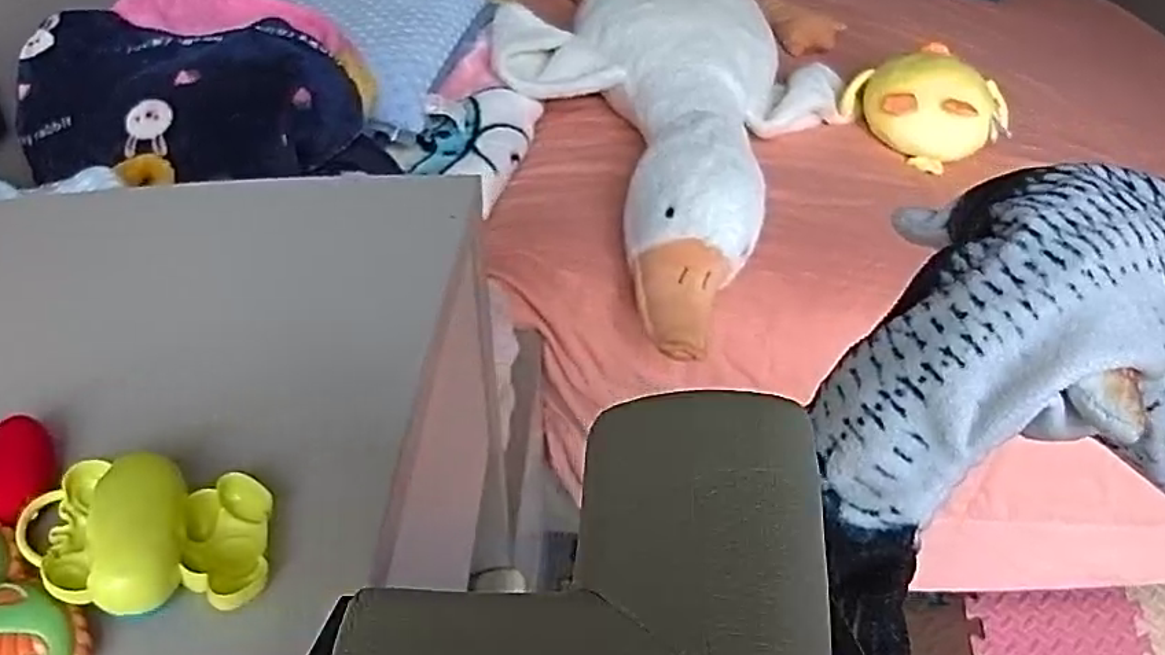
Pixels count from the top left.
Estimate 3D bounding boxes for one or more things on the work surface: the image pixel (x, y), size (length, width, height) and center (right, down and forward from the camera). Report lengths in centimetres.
- yellow-green plastic toy: [129, 533], [8.3, 5.1, 3.4], [-13.4, 6.0, 22.1] cm

